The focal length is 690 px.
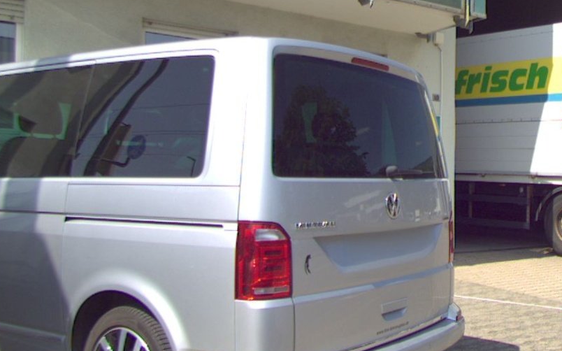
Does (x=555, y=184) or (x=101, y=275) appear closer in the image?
(x=101, y=275)

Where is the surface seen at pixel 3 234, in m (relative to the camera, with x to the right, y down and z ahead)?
(-1.44, 0.31, 4.05)

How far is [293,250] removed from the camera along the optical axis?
2953 millimetres

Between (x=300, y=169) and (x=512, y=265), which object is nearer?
(x=300, y=169)

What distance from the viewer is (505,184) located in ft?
37.1

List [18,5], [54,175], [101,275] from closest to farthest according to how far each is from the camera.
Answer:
[101,275]
[54,175]
[18,5]

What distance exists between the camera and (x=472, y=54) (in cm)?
1179

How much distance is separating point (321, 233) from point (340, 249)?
0.64 feet

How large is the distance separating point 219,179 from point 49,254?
3.86 ft

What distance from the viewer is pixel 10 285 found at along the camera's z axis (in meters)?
4.02

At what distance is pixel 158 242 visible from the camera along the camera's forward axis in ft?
10.8

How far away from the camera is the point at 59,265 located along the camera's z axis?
3732mm

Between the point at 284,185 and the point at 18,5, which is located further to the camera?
the point at 18,5

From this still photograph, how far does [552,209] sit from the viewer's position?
10488 mm

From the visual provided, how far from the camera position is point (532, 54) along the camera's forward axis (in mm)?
10737

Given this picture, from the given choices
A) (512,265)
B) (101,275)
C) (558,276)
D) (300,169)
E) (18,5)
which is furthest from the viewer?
(512,265)

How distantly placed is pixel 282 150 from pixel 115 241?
0.99 meters

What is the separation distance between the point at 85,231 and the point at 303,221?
1.15m

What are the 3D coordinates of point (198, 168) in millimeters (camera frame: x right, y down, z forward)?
(-329, -26, 2998)

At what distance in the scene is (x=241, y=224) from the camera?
9.78 feet

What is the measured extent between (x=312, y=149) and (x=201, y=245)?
62 centimetres

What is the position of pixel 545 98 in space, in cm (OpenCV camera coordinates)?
(420, -119, 1054)

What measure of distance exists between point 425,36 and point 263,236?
7312mm
